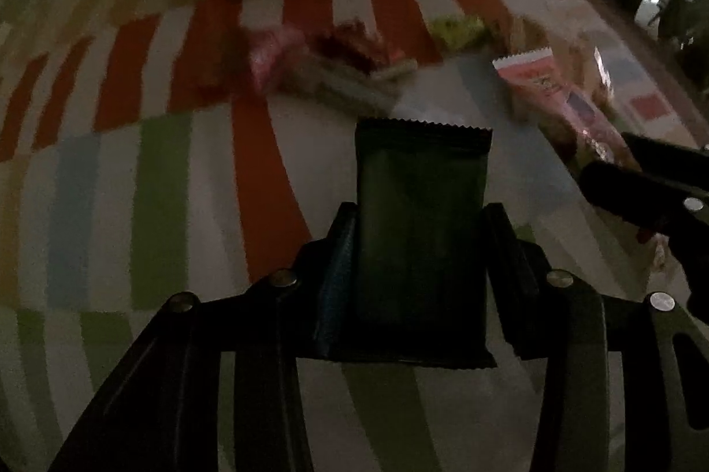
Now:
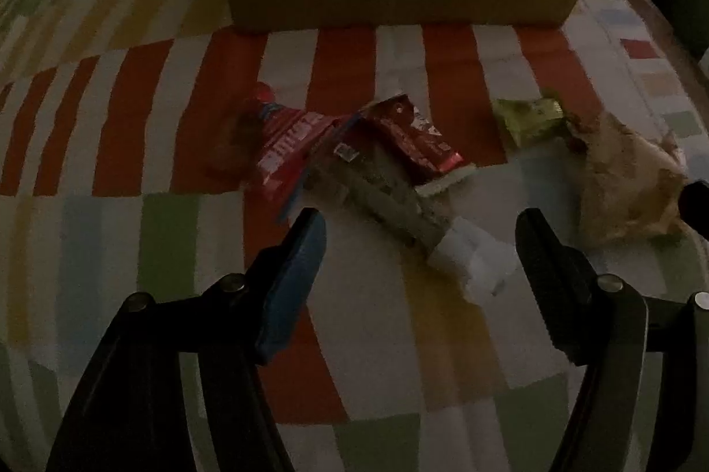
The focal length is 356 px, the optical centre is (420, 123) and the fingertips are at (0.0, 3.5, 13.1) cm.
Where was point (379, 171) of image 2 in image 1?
[341, 66]
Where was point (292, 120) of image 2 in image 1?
[272, 31]
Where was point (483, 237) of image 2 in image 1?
[429, 105]
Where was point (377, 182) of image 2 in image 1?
[339, 74]
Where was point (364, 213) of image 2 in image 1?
[330, 97]
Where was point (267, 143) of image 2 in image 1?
[253, 46]
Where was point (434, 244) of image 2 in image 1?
[390, 109]
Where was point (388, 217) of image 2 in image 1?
[350, 94]
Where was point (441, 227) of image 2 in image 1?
[393, 98]
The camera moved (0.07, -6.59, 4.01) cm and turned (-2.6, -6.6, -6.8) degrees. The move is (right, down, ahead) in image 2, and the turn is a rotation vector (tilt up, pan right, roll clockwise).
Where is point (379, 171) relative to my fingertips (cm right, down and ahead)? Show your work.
In image 1: (341, 66)
Lens distortion: small
Without the rotation = (341, 66) rotated by (2.6, 6.6, 6.8) degrees = (391, 44)
Disparity in y = 44 - 171 = -127 px
Pixels from centre = 44 - 123 = -79 px
Depth = (focal length * move down - pixels from centre * move ahead) / disparity = (356 * (-6.59) - (-79) * 4.01) / (-127) = (-2346.04 - (-316.79)) / (-127) = -2029.25 / (-127) = 16.0 cm
Right of the camera = (x - centre x) * depth / focal length = (379 - 420) * 16.0 / 356 = -1.8 cm
Down from the camera = (y - centre y) * depth / focal length = (171 - 123) * 16.0 / 356 = 2.2 cm
Offset = (right, down, depth) - fingertips = (-1.8, 2.2, 16.0) - (0.0, 3.5, 13.1) = (-1.8, -1.3, 2.9) cm
If I closed now, would that point be between the fingertips? no
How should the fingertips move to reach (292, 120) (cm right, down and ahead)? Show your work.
In image 1: (272, 31)
Lens distortion: too large to triangulate
Estimated depth ~ 14.7 cm
Right of the camera ~ -5.5 cm
Down from the camera ~ -0.1 cm
Offset = (right, down, depth) - fingertips = (-5.5, -0.1, 14.7) - (0.0, 3.5, 13.1) = (-5.5, -3.6, 1.6) cm
If I closed now, would that point be between the fingertips? no
